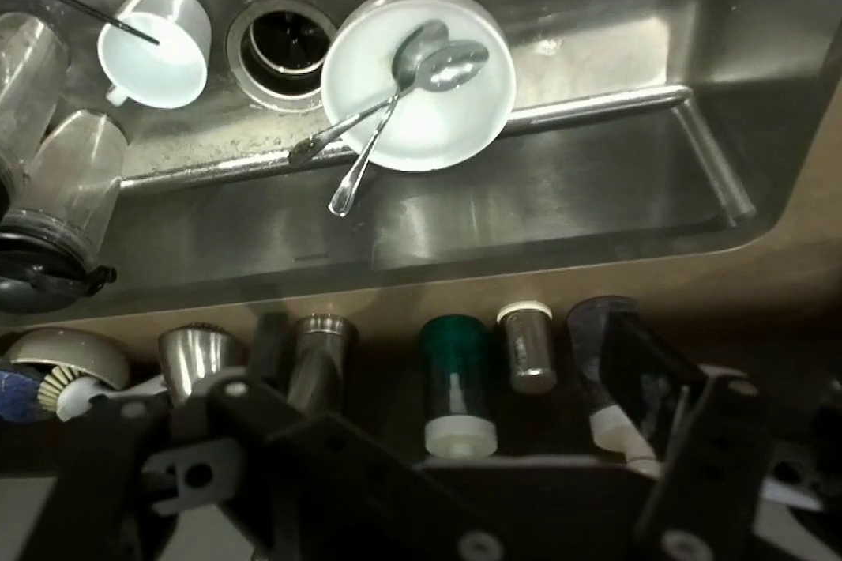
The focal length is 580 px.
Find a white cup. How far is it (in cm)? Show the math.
Position in the image: (171, 79)
Edge pixels: (97, 50), (208, 50)
Span in the image = 208 - 97 = 111 px
Actual span ≈ 8.6 cm
Distance = focal length · actual span / span in the image = 580 · 8.6 / 111 = 44.9 cm
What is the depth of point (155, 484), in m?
0.110
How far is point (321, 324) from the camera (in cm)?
54.2
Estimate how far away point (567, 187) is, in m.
0.515
